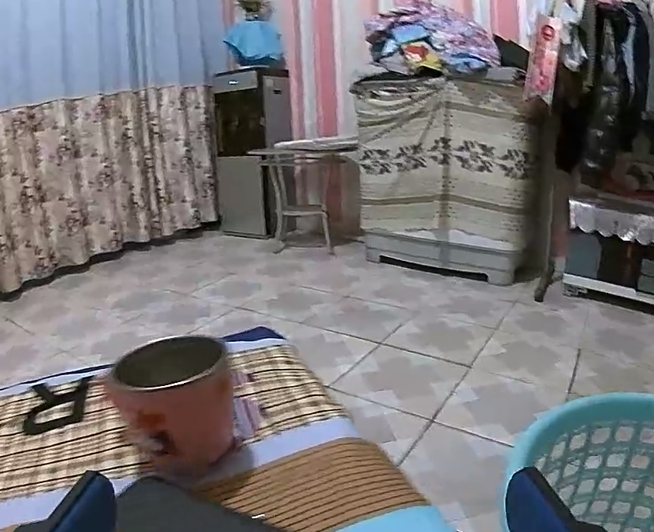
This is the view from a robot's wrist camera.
the spot at pixel (517,370) vs the spot at pixel (116,191), which is further away
The spot at pixel (116,191)
the spot at pixel (73,12) vs the spot at pixel (192,106), which is further away
The spot at pixel (192,106)
the spot at pixel (96,109) vs the spot at pixel (233,139), which is further away
The spot at pixel (233,139)
Is the spot at pixel (303,19) in excess of 5m from the lens?
No
